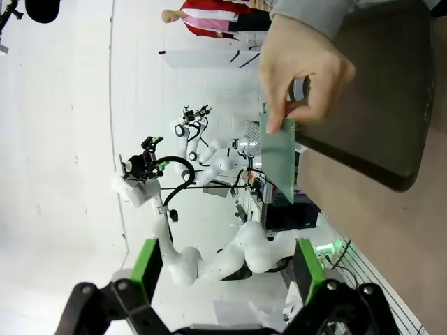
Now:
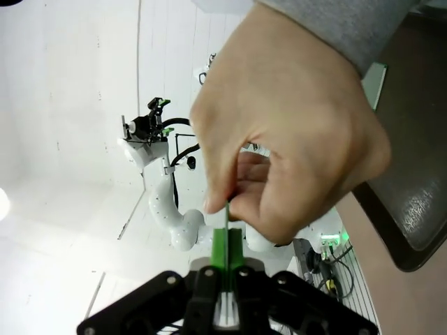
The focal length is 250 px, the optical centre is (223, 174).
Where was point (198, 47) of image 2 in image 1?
[167, 104]
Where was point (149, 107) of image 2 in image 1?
[142, 147]
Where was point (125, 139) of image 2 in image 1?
[123, 176]
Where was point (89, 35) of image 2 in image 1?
[63, 97]
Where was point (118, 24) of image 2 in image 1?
[90, 85]
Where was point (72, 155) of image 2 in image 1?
[52, 220]
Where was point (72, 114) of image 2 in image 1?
[50, 178]
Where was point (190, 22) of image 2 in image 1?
[158, 80]
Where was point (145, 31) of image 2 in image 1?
[116, 91]
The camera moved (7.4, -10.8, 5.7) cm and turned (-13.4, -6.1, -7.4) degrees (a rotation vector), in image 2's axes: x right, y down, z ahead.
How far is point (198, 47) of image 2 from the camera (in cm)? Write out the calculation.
Match in image 1: (167, 104)
Lens distortion: too large to triangulate
Estimated depth ≈ 287.2 cm
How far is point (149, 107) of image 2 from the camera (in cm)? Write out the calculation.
Match in image 1: (142, 147)
Lens distortion: too large to triangulate
Estimated depth ≈ 77.7 cm
